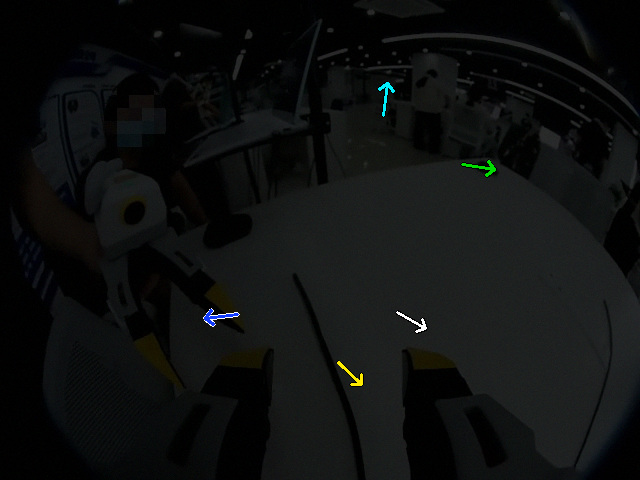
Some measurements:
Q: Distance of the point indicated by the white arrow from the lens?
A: 21.5 centimeters
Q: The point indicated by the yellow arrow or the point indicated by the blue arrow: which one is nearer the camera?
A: the point indicated by the yellow arrow
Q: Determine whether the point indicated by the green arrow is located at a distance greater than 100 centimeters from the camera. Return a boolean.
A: false
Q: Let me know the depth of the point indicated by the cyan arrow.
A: 390.7 centimeters
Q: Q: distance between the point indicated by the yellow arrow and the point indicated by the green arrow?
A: 80.2 centimeters
